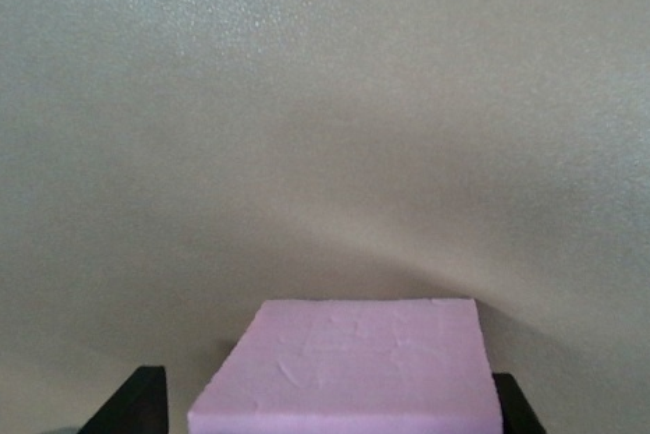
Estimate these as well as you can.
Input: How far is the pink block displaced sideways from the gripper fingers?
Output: right by 0.3 in
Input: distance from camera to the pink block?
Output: ~4.1 in
